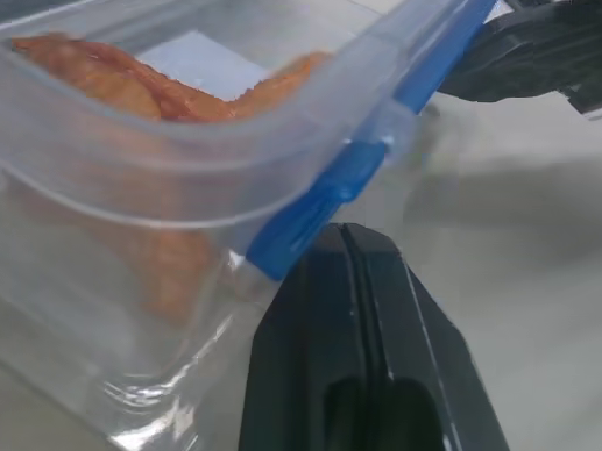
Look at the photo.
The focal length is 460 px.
<question>Which is nearer in depth, the surface at [573, 58] or the surface at [406, 319]? Use a full sentence.</question>
<answer>Of the surface at [573, 58] and the surface at [406, 319], the lower depth value goes to the surface at [406, 319].</answer>
<question>camera to the surface at [347, 303] distance pls
Use a full sentence.</question>
<answer>The distance from the camera to the surface at [347, 303] is 0.066 m.</answer>
<question>Which is closer to the camera if you compare the surface at [552, 76] and the surface at [412, 300]? Use a full sentence.</question>
<answer>Between the surface at [552, 76] and the surface at [412, 300], the one that comes first in depth is the surface at [412, 300].</answer>
<question>Which is nearer to the camera, would you say: the surface at [460, 231] or the surface at [344, 236]? Use a full sentence.</question>
<answer>Of the surface at [344, 236] and the surface at [460, 231], the one nearer the lens is the surface at [344, 236].</answer>
